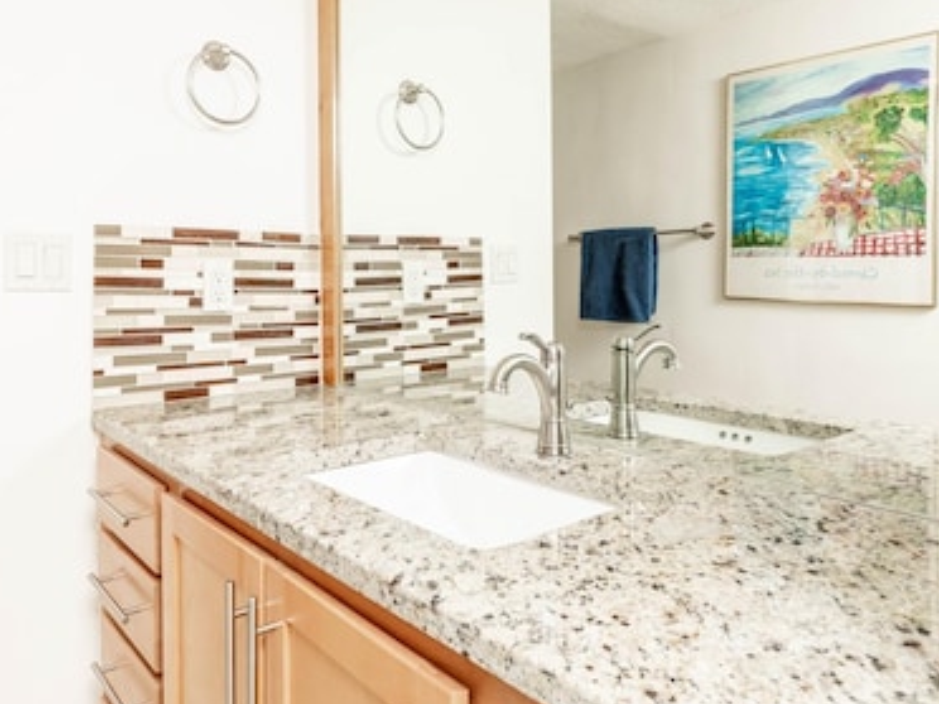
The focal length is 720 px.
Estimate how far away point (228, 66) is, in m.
1.666
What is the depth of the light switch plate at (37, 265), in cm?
144.5
